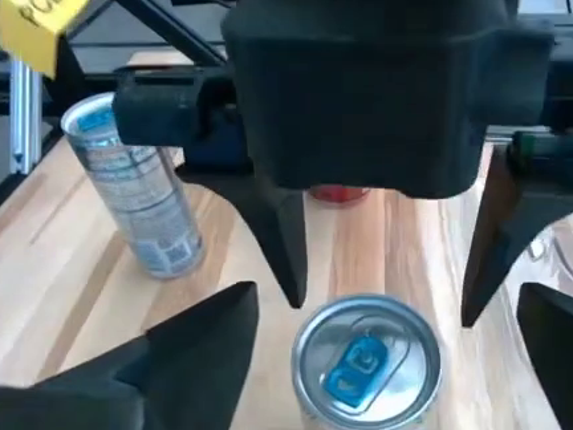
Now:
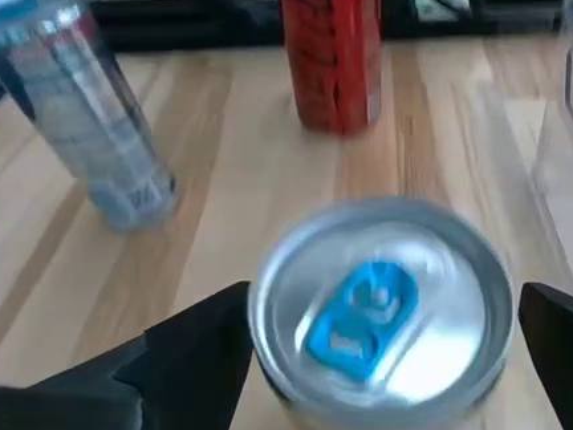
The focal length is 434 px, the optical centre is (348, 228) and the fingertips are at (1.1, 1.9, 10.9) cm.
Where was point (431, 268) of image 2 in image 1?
[397, 344]
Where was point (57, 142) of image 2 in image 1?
[118, 211]
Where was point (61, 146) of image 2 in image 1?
[121, 215]
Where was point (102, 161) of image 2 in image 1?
[151, 226]
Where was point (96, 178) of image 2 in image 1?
[143, 239]
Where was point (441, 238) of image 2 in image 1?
[411, 326]
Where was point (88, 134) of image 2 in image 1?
[142, 207]
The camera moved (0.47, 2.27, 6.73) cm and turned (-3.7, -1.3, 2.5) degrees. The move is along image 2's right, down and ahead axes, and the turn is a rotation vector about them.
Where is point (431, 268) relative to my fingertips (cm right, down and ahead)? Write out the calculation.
In image 1: (397, 344)
Lens distortion: small
Corrected for the turn = (397, 344) rotated by (3.7, 1.3, -2.5) degrees = (411, 312)
Parallax in y = 312 - 268 = 44 px
Pixels from centre = 312 - 228 = 84 px
Depth = (focal length * move down - pixels from centre * move ahead) / parallax = (434 * 2.27 - 84 * 6.73) / 44 = (985.18 - 565.32) / 44 = 419.86 / 44 = 9.5 cm
Right of the camera = (x - centre x) * depth / focal length = (431 - 348) * 9.5 / 434 = 1.8 cm
Down from the camera = (y - centre y) * depth / focal length = (268 - 228) * 9.5 / 434 = 0.9 cm
From the fingertips = (right, down, depth) - fingertips = (1.8, 0.9, 9.5) - (1.1, 1.9, 10.9) = (0.7, -1.0, -1.4) cm
Between the fingers? maybe
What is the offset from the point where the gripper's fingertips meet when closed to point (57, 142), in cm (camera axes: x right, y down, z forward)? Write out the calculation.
In image 1: (118, 211)
Lens distortion: small
Corrected for the turn = (118, 211) rotated by (3.7, 1.3, -2.5) degrees = (128, 193)
Parallax in x = 128 - 57 = 71 px
Pixels from centre = 128 - 348 = -220 px
Depth = (focal length * move right - pixels from centre * move ahead) / parallax = (434 * 0.47 - (-220) * 6.73) / 71 = (203.98 - (-1480.6)) / 71 = 1684.58 / 71 = 23.7 cm
Right of the camera ~ -16.1 cm
Down from the camera ~ -4.7 cm
From the fingertips = (right, down, depth) - fingertips = (-16.1, -4.7, 23.7) - (1.1, 1.9, 10.9) = (-17.2, -6.6, 12.8) cm
Between the fingers? no
